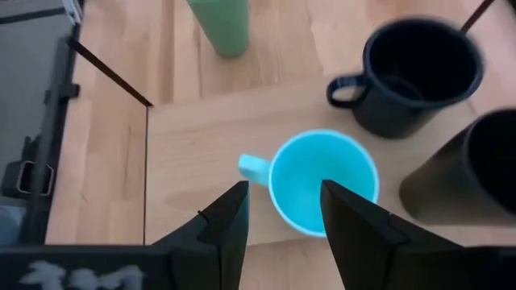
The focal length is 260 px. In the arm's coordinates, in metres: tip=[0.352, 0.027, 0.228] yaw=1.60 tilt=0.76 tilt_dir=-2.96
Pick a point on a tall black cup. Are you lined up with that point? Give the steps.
Tall black cup: pixel (457, 192)
Where the gripper would land, going straight down: (291, 218)
Error right in the picture: about 0.113 m
Error up in the picture: about 0.013 m
Picture right, in the arm's axes = (cos(yaw), sin(yaw)) = (cos(1.60), sin(1.60)) = (-0.029, 1.000)
Picture up, in the arm's axes = (-sin(yaw), cos(yaw)) = (-1.000, -0.029)
Move = error right * picture right + error up * picture up = 0.113 * (-0.029, 1.000) + 0.013 * (-1.000, -0.029) = (-0.016, 0.113) m
Target = tip + move = (0.352, 0.027) + (-0.016, 0.113) = (0.336, 0.140) m
Distance to move = sqrt((-0.016)^2 + 0.113^2) = 0.114 m
Lined up (within 0.02 m)? 0.114 >= 0.02, so no
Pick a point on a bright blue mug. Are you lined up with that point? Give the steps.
Bright blue mug: pixel (321, 155)
Where the gripper would land, going straight down: (291, 218)
Error right in the picture: about 0.031 m
Error up in the picture: about 0.060 m
Picture right, in the arm's axes = (cos(yaw), sin(yaw)) = (cos(1.60), sin(1.60)) = (-0.029, 1.000)
Picture up, in the arm's axes = (-sin(yaw), cos(yaw)) = (-1.000, -0.029)
Move = error right * picture right + error up * picture up = 0.031 * (-0.029, 1.000) + 0.060 * (-1.000, -0.029) = (-0.061, 0.029) m
Target = tip + move = (0.352, 0.027) + (-0.061, 0.029) = (0.291, 0.056) m
Distance to move = sqrt((-0.061)^2 + 0.029^2) = 0.068 m
Lined up (within 0.02 m)? 0.068 >= 0.02, so no
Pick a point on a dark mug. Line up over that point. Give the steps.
Dark mug: pixel (423, 68)
Where the gripper would land, going straight down: (291, 218)
Error right in the picture: about 0.155 m
Error up in the picture: about 0.167 m
Picture right, in the arm's axes = (cos(yaw), sin(yaw)) = (cos(1.60), sin(1.60)) = (-0.029, 1.000)
Picture up, in the arm's axes = (-sin(yaw), cos(yaw)) = (-1.000, -0.029)
Move = error right * picture right + error up * picture up = 0.155 * (-0.029, 1.000) + 0.167 * (-1.000, -0.029) = (-0.171, 0.150) m
Target = tip + move = (0.352, 0.027) + (-0.171, 0.150) = (0.181, 0.177) m
Distance to move = sqrt((-0.171)^2 + 0.150^2) = 0.227 m
Lined up already (within 0.02 m)? 0.227 >= 0.02, so no
